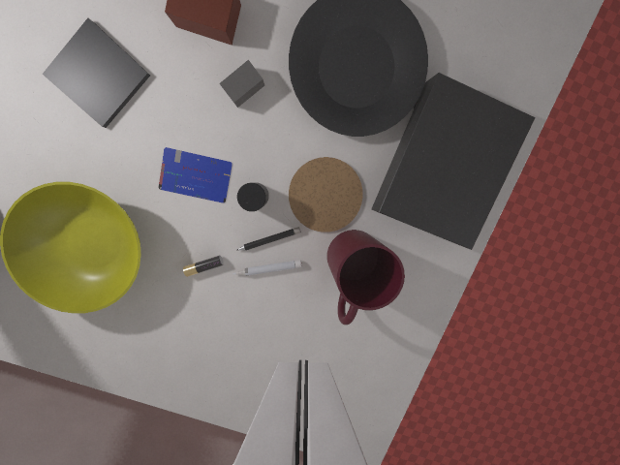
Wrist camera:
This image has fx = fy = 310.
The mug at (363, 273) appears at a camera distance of 43.1 cm.
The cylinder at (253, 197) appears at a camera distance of 36.4 cm.
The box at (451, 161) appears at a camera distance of 37.7 cm.
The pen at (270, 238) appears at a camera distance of 41.2 cm.
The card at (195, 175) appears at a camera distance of 40.2 cm.
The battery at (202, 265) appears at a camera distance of 40.8 cm.
